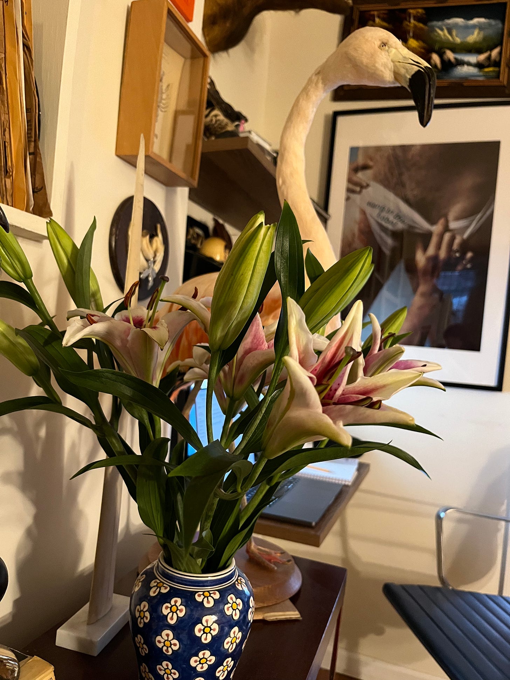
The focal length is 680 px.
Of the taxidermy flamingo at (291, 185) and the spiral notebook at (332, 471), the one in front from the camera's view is the taxidermy flamingo.
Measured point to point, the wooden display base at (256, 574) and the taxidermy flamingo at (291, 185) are 0.7 m apart.
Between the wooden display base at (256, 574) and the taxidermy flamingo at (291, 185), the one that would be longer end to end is the taxidermy flamingo.
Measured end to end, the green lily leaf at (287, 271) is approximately 0.2 m.
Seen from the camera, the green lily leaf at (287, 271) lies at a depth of 0.8 m.
